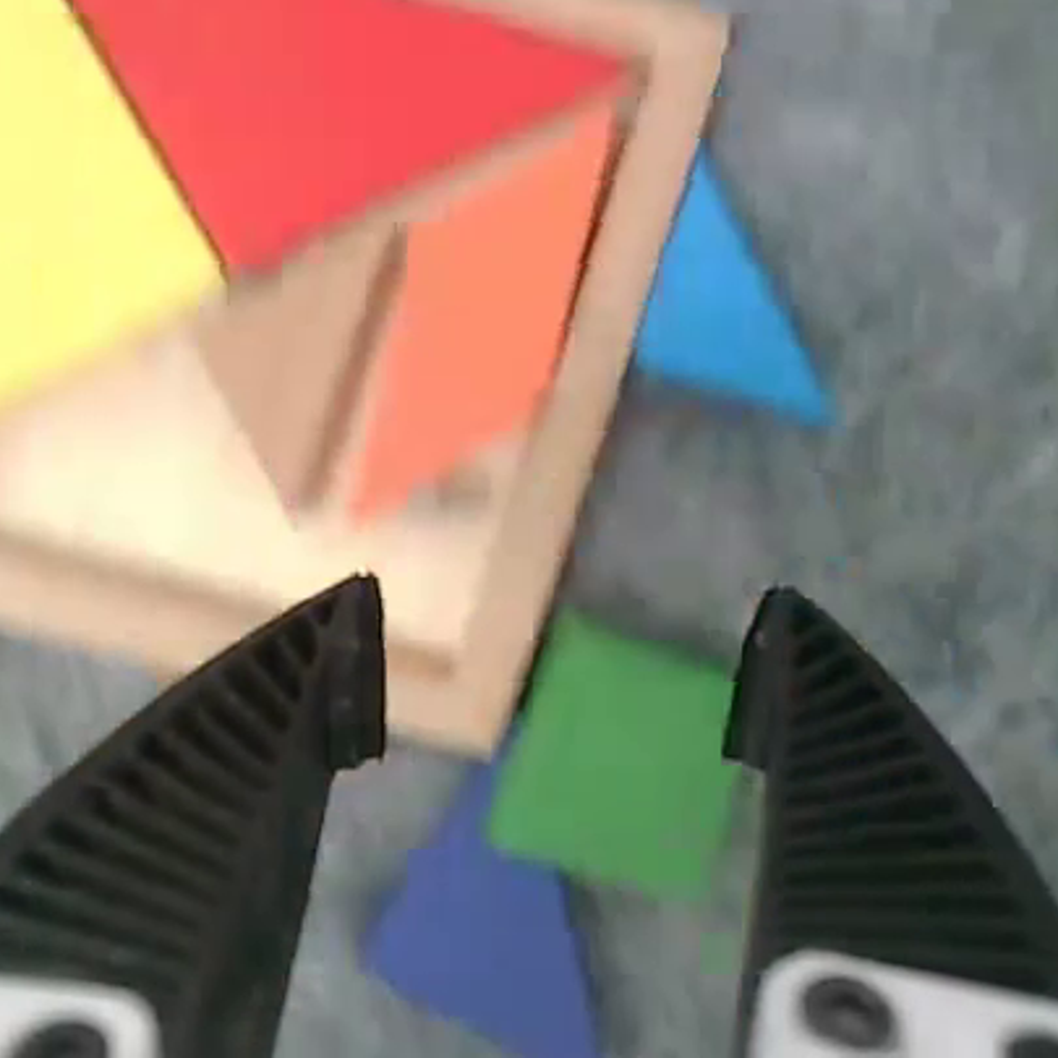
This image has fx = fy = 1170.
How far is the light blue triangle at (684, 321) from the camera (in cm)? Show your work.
Physical size ≈ 2.4 cm
Endpoints: (636, 346), (769, 280)
Apparent size = √((769 − 636)² + (346 − 280)²) = 148 px
Depth = focal length × physical size ÷ apparent size = 1170 × 2.4 ÷ 148 = 19.0 cm
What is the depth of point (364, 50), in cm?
19.1
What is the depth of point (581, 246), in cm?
19.2
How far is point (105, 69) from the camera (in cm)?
19.1
